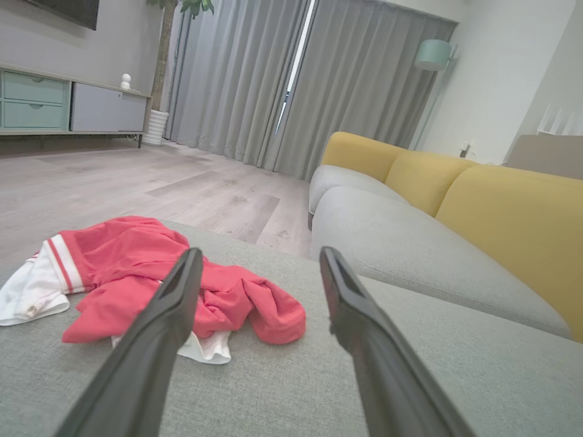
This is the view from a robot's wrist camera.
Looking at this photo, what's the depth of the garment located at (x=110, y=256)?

28.2 cm.

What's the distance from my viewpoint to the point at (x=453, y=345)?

37.1 cm.

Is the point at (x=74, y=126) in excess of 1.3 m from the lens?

Yep.

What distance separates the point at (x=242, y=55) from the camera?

346.5 cm.

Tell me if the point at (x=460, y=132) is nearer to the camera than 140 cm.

Nope.

